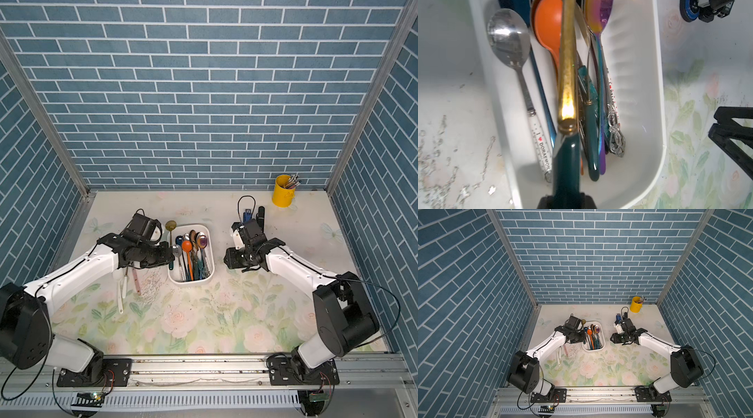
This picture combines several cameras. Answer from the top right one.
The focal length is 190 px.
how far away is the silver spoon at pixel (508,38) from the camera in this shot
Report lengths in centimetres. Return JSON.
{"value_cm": 14.8}
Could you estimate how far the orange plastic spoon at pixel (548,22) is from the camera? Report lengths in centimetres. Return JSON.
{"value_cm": 16.2}
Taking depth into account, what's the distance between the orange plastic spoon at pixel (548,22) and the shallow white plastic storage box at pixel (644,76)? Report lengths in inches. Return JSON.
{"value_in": 4.6}
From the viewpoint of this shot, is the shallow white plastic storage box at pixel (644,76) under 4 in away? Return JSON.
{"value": false}
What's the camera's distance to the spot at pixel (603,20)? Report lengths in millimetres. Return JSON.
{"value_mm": 194}
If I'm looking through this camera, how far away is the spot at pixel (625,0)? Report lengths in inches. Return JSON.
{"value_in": 7.9}
